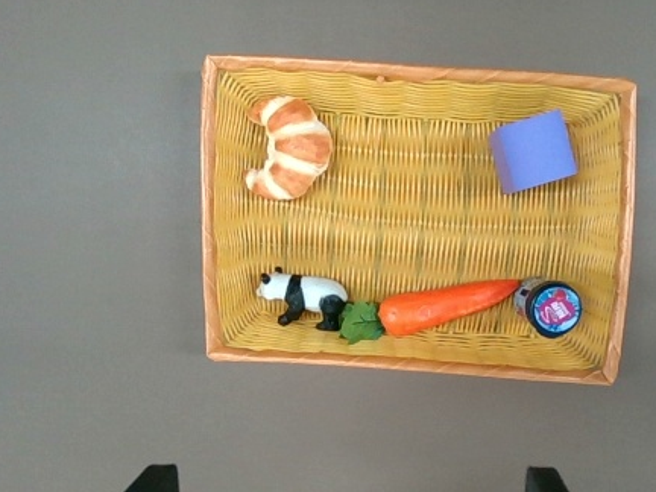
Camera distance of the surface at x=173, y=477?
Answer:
Roughly 6.0 inches
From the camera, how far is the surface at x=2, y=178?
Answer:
Roughly 25.8 inches
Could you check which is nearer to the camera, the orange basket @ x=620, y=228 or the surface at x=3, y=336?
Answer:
The orange basket @ x=620, y=228
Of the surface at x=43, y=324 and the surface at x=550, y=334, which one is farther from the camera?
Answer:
The surface at x=43, y=324
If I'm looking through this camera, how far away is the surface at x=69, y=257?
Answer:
Roughly 25.7 inches
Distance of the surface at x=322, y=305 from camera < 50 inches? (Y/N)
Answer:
Y
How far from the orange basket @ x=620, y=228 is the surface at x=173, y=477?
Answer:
Roughly 19.1 inches
